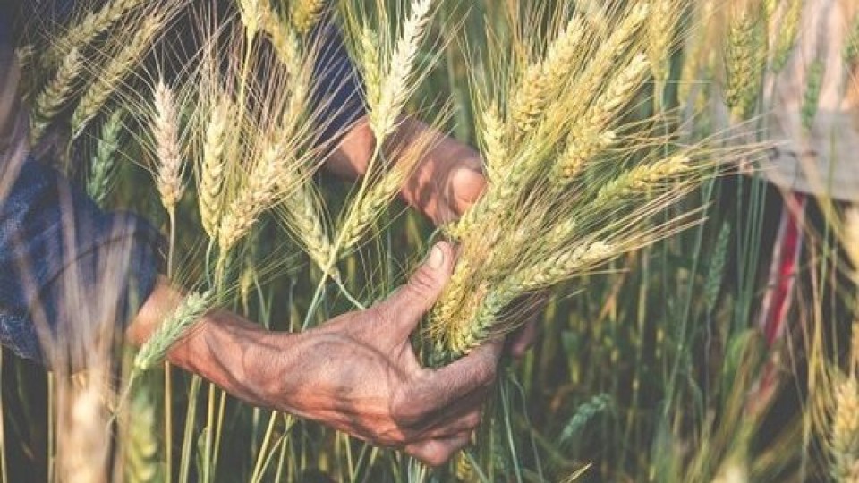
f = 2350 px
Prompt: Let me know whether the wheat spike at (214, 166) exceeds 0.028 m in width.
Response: Nope.

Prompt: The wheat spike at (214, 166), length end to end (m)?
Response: 0.09 m.

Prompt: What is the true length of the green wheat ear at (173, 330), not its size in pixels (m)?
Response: 0.07 m.

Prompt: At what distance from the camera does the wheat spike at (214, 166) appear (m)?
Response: 1.58 m.

